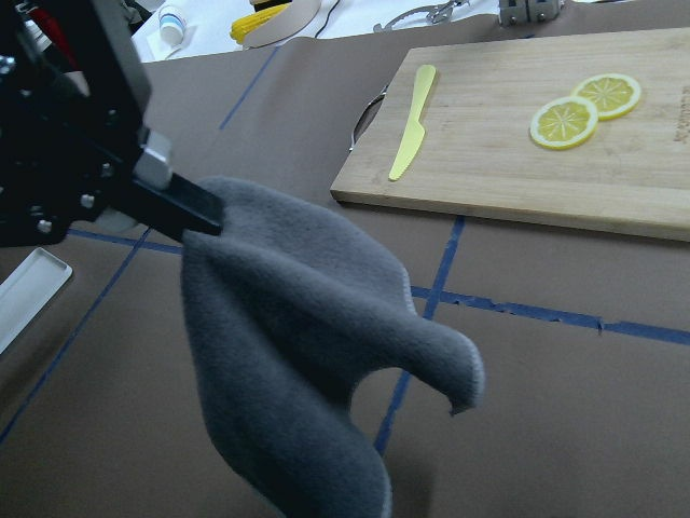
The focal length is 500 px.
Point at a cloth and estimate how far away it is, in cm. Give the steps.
Location: (298, 302)
Endpoints: (217, 449), (377, 243)
Apparent span = √((377 - 217)² + (449 - 243)²) = 261 px
Physical span ≈ 11.7 cm
Distance = focal length × physical span / apparent span = 500 × 11.7 / 261 = 22.4 cm
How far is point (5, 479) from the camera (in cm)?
48.2
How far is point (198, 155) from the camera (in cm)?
69.8
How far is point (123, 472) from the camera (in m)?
0.435
